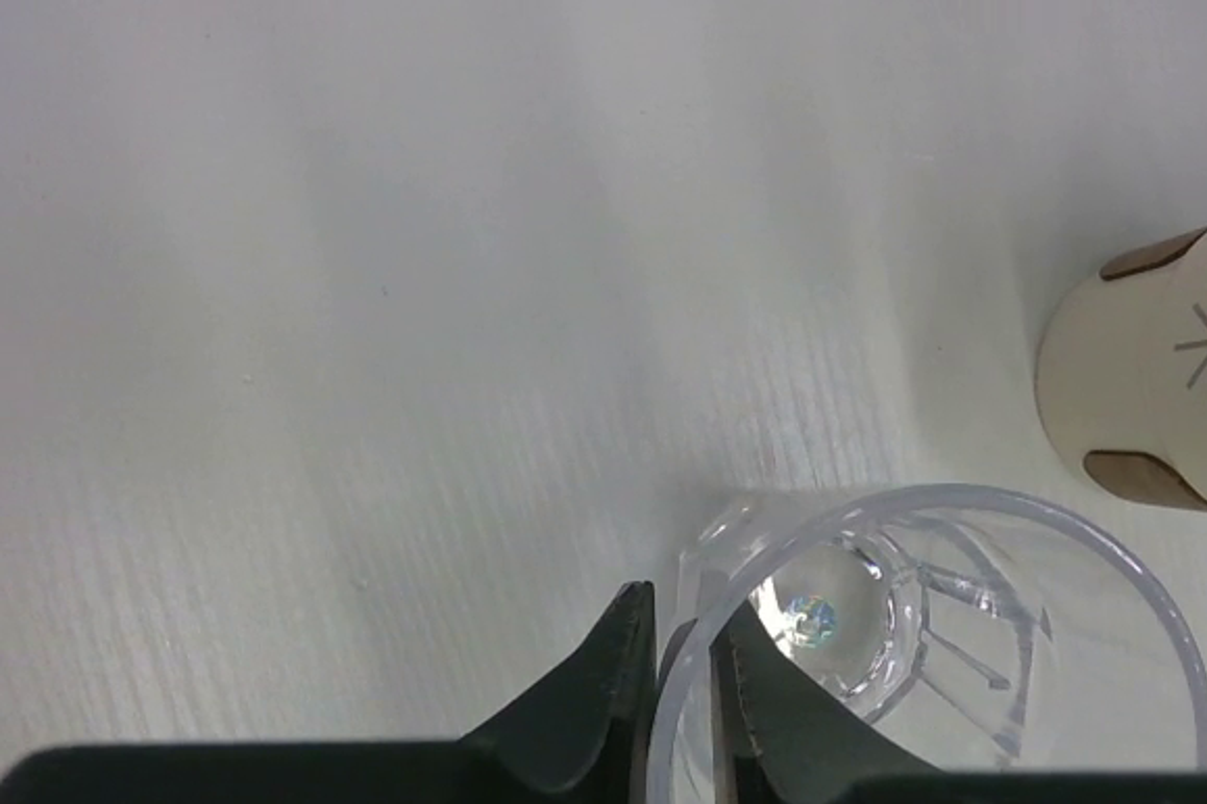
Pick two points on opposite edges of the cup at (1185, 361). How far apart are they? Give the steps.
True size ≈ 6.2 cm
Endpoints: (1185, 234), (1185, 507)
Size in the image = 507 − 234 = 273 px
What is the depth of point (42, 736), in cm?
17.2
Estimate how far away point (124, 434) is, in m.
0.17
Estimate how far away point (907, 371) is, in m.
0.21
